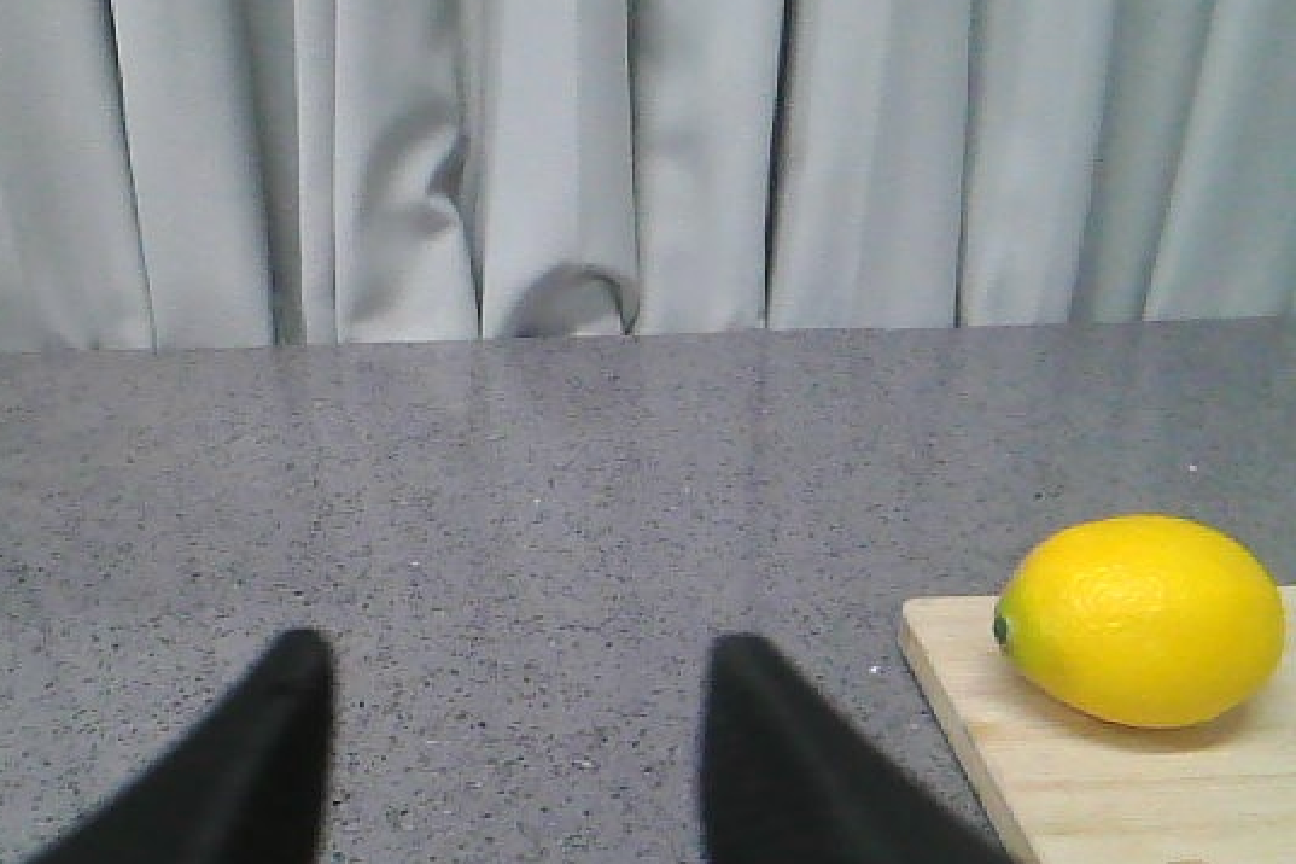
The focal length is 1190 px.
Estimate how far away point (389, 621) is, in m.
0.479
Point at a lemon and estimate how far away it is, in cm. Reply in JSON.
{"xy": [1149, 619], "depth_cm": 36.1}
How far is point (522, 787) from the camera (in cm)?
39.4
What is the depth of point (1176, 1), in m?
0.687
